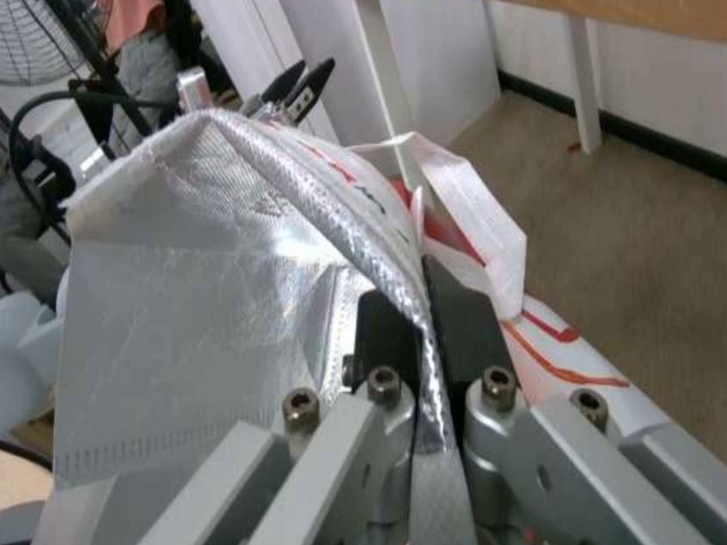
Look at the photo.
Euclidean the surface at (257, 4)–the flat white woven strap handle seen at (475, 211):
112 centimetres
lens-to-flat white woven strap handle seen at (475, 211) distance:
21 centimetres
the surface at (600, 165) camera depth:
110 centimetres
the surface at (30, 35) distance from viewpoint:
107 centimetres
farther one between the surface at (203, 339) and the surface at (561, 499):
The surface at (203, 339)
the surface at (619, 217) z distance from camera:
99 centimetres
estimated depth of the surface at (301, 96):
38 centimetres
